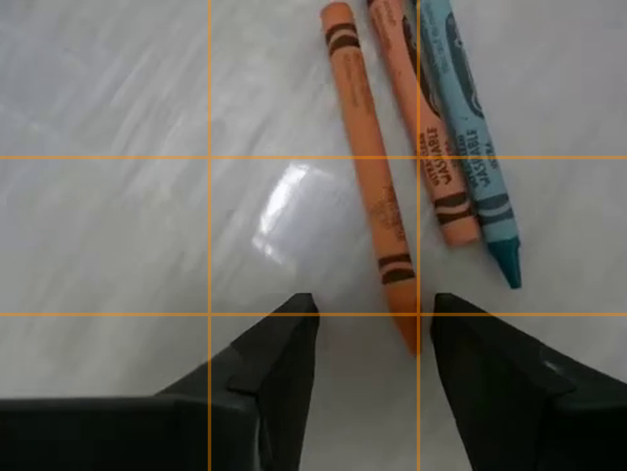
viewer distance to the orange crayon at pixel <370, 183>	4 in.
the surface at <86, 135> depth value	4 in.
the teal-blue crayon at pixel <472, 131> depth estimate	4 in.
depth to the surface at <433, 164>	4 in.
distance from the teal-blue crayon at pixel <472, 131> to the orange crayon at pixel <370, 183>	1 in.
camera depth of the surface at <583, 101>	4 in.
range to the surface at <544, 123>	4 in.
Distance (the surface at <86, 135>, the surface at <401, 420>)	4 in.
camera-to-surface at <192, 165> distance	4 in.
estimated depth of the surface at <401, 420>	4 in.
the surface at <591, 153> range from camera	4 in.
